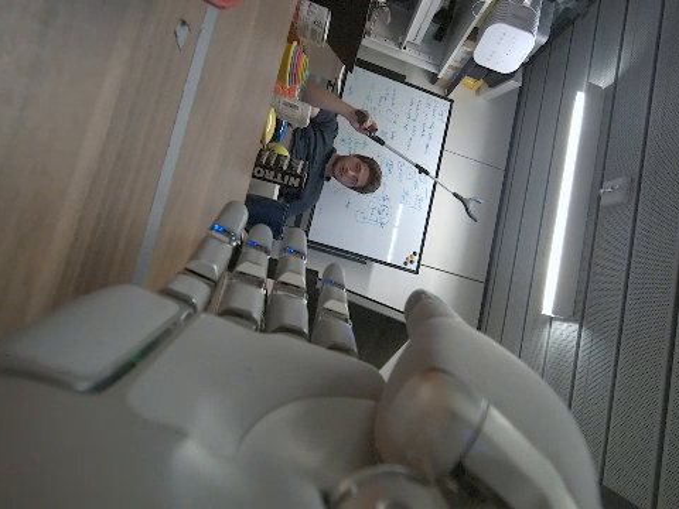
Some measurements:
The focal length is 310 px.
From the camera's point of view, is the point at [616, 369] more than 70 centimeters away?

yes

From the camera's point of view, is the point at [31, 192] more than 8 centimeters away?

yes

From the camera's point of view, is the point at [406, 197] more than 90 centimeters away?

yes

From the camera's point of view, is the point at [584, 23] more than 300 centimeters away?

no

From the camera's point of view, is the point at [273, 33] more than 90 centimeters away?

no

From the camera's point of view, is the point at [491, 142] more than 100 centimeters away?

yes

